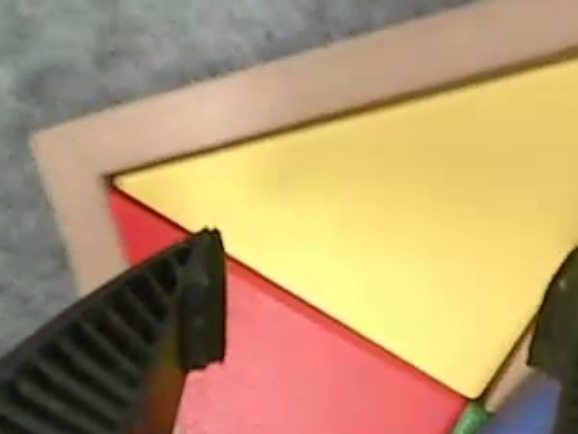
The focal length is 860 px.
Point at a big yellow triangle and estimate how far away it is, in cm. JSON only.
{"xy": [421, 217], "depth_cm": 13.6}
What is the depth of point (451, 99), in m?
0.132
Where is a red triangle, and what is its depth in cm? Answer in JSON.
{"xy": [314, 431], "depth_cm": 14.4}
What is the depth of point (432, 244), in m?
0.136
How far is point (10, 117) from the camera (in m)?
0.156
